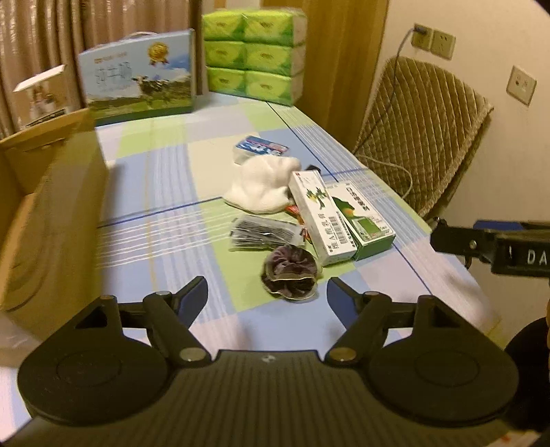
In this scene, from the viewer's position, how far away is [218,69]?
619 millimetres

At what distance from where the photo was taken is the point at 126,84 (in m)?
0.468

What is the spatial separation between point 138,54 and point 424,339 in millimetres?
637

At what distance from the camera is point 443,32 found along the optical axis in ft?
1.669

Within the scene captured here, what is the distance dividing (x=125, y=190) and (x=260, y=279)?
0.849 feet

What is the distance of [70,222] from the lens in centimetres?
21.8

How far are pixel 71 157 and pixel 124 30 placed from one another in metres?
1.254

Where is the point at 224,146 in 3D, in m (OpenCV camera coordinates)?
(-0.082, -0.137, 0.465)

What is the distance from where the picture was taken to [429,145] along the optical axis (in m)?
0.671

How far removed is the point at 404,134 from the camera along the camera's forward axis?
0.753m

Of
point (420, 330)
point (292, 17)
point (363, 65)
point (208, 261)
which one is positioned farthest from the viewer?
point (363, 65)

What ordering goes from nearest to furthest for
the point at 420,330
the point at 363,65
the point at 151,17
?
1. the point at 420,330
2. the point at 363,65
3. the point at 151,17

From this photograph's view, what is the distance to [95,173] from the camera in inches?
12.55

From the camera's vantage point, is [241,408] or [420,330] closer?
[241,408]

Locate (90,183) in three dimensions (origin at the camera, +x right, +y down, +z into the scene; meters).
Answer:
(-0.247, -0.049, 0.291)

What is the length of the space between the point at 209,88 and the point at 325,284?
0.658 meters

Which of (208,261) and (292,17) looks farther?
(292,17)

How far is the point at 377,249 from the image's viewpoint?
299 millimetres

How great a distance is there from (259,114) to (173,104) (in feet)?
0.692

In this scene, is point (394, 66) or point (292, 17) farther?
point (394, 66)

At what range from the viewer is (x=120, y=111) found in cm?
51.0

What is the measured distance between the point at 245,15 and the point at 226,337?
65.4cm

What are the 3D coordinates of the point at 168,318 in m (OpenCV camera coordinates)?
(-0.034, 0.034, 0.077)
